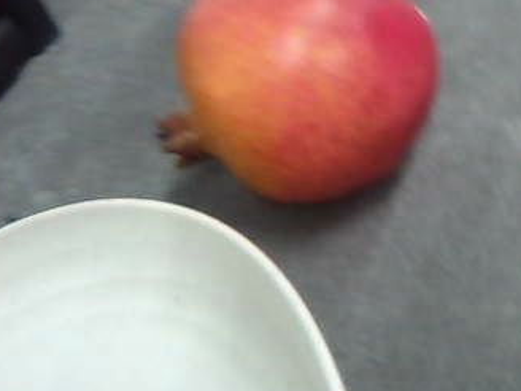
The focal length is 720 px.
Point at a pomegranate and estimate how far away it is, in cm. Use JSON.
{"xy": [308, 54], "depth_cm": 19.6}
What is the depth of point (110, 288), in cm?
18.2
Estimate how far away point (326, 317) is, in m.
0.22
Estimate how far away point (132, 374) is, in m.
0.17
